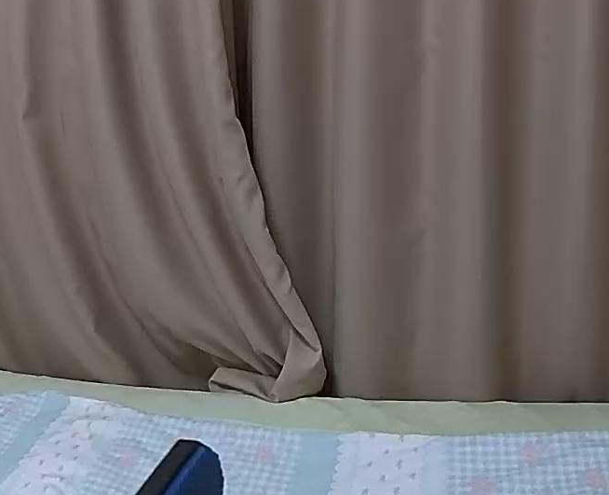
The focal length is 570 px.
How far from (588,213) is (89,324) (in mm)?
1037

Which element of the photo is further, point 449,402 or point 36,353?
point 36,353

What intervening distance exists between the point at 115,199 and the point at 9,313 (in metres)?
0.508

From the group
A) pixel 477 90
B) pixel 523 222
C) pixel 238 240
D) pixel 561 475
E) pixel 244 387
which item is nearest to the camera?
pixel 561 475

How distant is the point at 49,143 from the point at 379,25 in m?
0.705

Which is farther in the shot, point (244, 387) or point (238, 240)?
point (244, 387)

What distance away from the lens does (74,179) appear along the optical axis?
1.137 meters

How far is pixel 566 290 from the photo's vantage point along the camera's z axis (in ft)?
3.147

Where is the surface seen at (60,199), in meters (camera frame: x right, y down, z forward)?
(-0.526, -0.105, 1.141)

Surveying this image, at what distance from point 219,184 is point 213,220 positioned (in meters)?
0.076

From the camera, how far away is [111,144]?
40.92 inches

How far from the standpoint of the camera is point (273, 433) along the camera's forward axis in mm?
972

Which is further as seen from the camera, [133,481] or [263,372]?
[263,372]

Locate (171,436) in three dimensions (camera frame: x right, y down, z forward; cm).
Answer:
(-25.5, 33.2, 98.8)

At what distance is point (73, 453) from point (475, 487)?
28.28 inches

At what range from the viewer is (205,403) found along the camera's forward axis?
1103 millimetres

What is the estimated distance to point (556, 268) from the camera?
0.954 metres

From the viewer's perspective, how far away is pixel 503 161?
35.92 inches

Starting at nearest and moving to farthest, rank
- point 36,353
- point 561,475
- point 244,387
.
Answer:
1. point 561,475
2. point 244,387
3. point 36,353

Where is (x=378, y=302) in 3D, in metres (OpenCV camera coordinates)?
(0.135, 0.100, 1.040)

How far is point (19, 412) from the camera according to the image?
43.29 inches

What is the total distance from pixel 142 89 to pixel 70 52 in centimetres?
21.5

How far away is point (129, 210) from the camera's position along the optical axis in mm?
1073
